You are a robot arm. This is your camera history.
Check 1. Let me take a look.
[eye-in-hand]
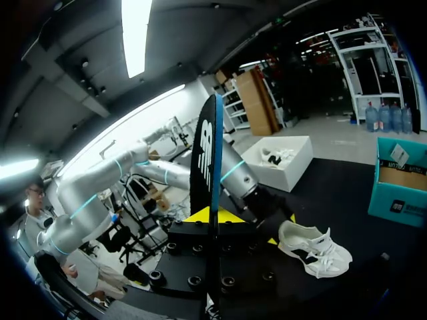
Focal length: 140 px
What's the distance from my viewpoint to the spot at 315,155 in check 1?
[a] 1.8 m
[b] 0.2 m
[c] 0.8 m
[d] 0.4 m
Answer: [a] 1.8 m
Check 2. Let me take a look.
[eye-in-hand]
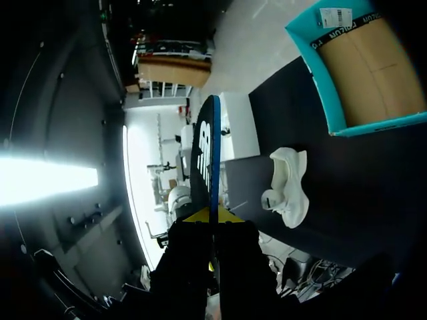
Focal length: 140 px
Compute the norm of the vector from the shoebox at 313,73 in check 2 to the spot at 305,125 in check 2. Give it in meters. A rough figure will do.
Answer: 0.2 m.
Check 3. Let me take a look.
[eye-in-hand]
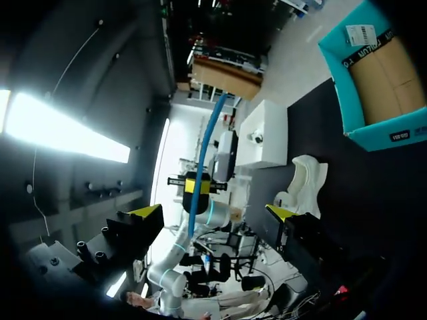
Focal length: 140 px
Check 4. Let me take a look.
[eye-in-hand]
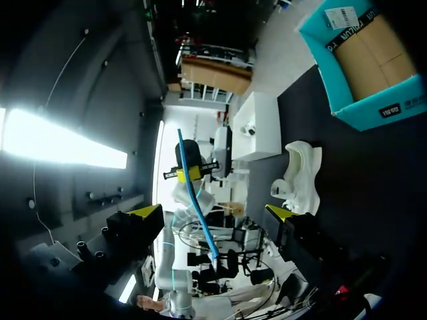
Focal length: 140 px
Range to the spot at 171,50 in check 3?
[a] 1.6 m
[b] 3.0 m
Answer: [b] 3.0 m
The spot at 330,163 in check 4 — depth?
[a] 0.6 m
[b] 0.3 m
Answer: [b] 0.3 m
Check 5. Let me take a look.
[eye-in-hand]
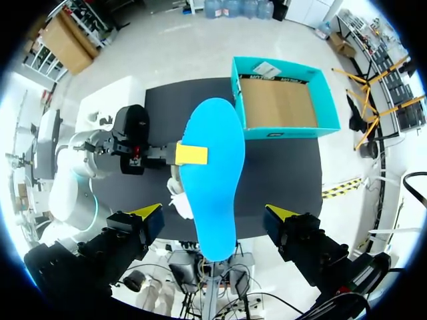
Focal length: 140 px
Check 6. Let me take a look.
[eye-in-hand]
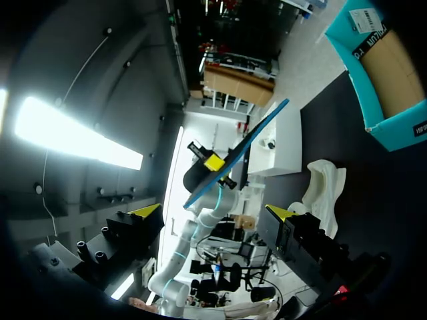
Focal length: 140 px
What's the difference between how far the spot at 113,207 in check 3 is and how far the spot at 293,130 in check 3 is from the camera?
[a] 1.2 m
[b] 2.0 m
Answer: [b] 2.0 m
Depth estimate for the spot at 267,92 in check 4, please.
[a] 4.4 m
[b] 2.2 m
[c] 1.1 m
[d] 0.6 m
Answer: [b] 2.2 m
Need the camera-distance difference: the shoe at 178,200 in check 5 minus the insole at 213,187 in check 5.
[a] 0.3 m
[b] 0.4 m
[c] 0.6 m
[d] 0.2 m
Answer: [a] 0.3 m
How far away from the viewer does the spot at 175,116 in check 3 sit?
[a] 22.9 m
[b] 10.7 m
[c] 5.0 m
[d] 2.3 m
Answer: [c] 5.0 m
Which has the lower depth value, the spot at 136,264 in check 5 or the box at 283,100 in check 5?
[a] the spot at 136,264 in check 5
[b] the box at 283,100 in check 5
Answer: [b] the box at 283,100 in check 5
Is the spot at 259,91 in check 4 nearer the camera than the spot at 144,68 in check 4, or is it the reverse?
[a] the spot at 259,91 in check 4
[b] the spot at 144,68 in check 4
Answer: [a] the spot at 259,91 in check 4
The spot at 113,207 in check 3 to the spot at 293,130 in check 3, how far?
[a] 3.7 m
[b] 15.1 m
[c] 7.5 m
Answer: [a] 3.7 m
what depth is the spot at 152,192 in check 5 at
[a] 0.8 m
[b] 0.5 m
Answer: [b] 0.5 m
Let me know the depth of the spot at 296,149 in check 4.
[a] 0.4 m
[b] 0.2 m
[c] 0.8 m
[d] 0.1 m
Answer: [a] 0.4 m
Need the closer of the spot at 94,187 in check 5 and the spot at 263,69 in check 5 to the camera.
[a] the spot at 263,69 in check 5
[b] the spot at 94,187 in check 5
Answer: [a] the spot at 263,69 in check 5
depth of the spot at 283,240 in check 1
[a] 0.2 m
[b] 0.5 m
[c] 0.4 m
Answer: [c] 0.4 m
